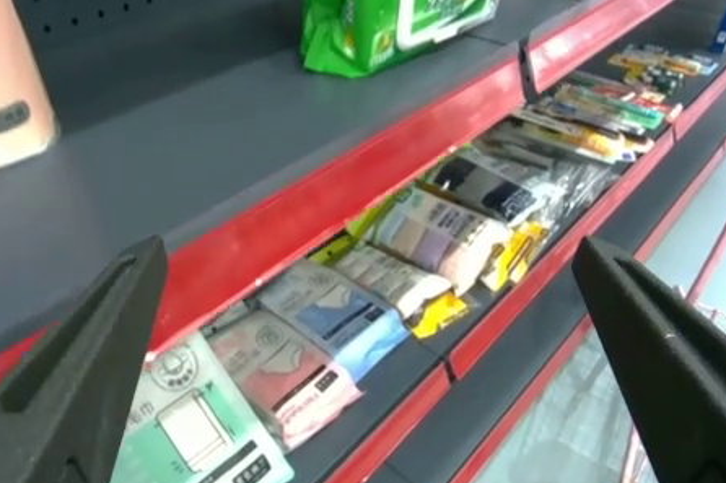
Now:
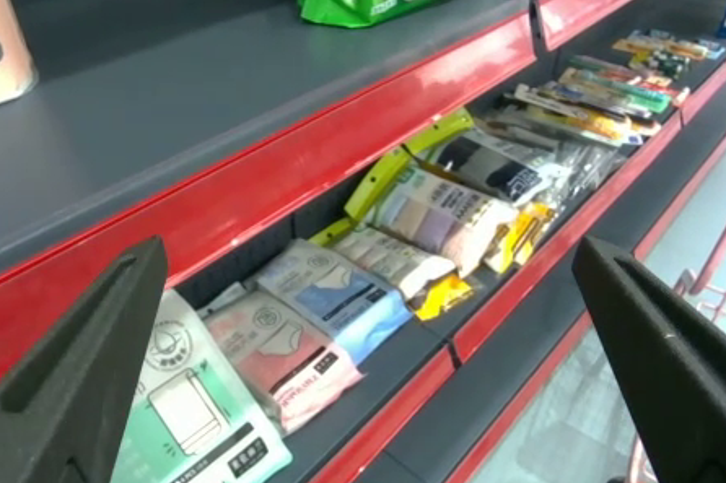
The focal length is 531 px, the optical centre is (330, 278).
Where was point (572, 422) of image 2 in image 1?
[563, 438]
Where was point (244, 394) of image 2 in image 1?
[248, 412]
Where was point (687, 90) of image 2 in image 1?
[680, 106]
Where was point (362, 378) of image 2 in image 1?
[361, 395]
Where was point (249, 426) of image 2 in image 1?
[253, 444]
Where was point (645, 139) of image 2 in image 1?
[638, 155]
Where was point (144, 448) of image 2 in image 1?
[152, 465]
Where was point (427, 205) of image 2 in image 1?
[424, 225]
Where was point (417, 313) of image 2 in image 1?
[414, 330]
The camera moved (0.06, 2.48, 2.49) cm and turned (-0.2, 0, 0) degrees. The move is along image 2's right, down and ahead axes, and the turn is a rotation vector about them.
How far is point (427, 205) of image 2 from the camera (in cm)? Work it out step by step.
Match in image 1: (424, 225)
Lens distortion: small
Without the rotation = (424, 225) rotated by (0.2, 0, 0) degrees = (424, 223)
Shift in y = 223 − 205 = 18 px
Pixels from centre = 223 − 278 = -55 px
Depth = (focal length × move down − pixels from centre × move ahead) / shift = (531 × 2.48 − (-55) × 2.49) / 18 = (1316.88 − (-136.95)) / 18 = 1453.83 / 18 = 80.8 cm
